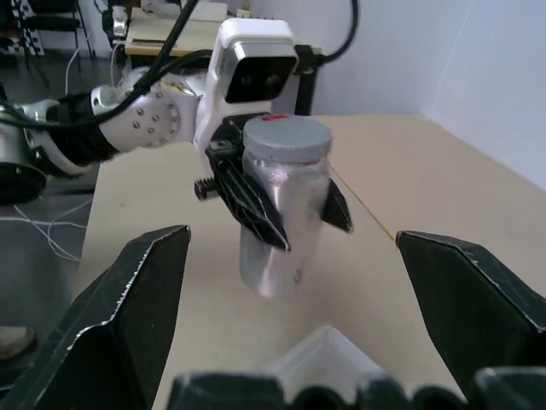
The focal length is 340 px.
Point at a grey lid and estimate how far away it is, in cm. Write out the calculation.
Pixel: (281, 138)
Edges: (244, 139), (331, 139)
Size in the image = 331 - 244 = 87 px
True size ~ 5.0 cm
Distance from the camera = focal length * true size / size in the image = 340 * 5.0 / 87 = 19.5 cm
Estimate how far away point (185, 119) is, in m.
0.274
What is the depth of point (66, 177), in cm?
31.8
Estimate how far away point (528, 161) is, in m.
0.642
